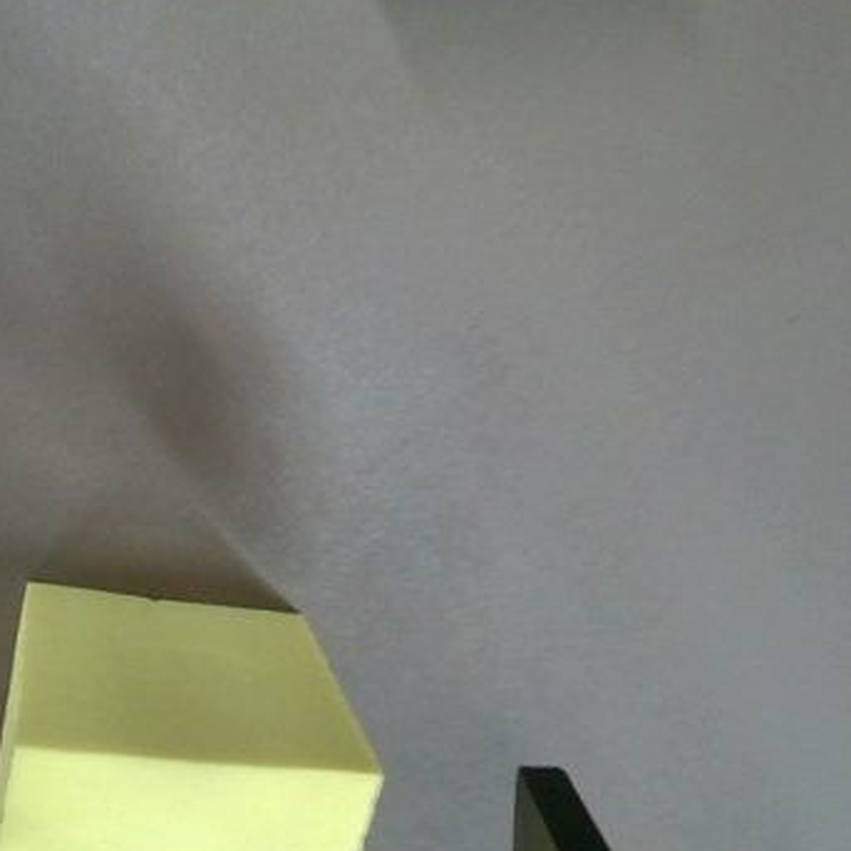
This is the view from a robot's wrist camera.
(1) Please report the distance between the fingertips and the loose yellow block at (x=177, y=842). Use centimetres.
Solution: approx 1.2 centimeters
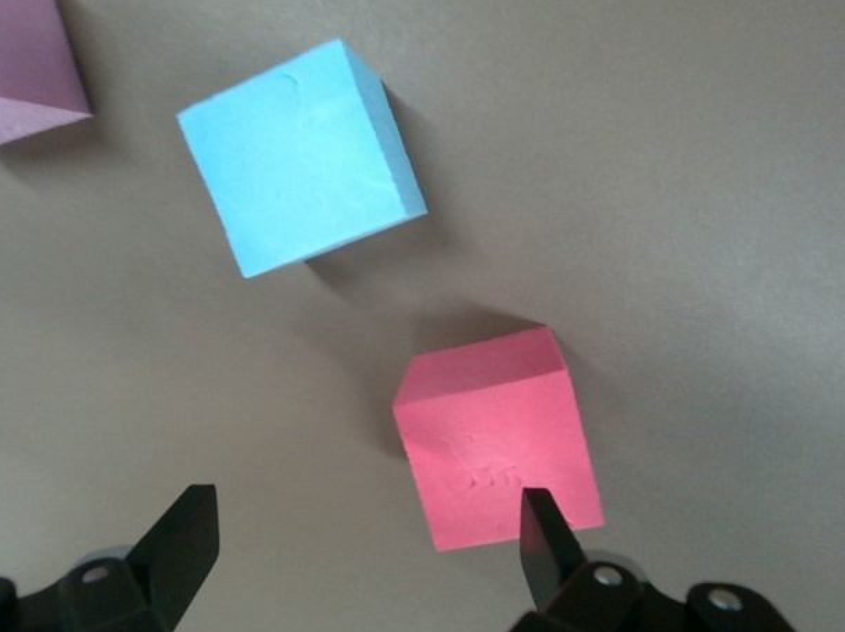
(2) Please report the distance between the fingertips and the pink block at (x=7, y=50). Use centimetres.
Solution: approx 22.1 centimeters
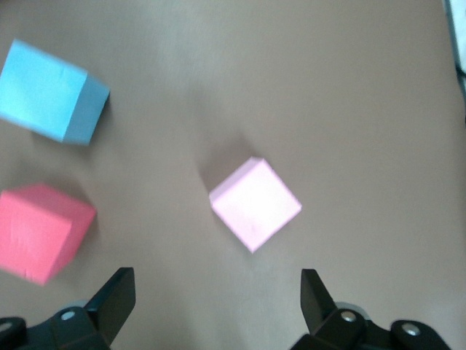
(3) Please report the distance between the fingertips and the loose red block at (x=41, y=231). Use centimetres.
Solution: approx 17.5 centimeters
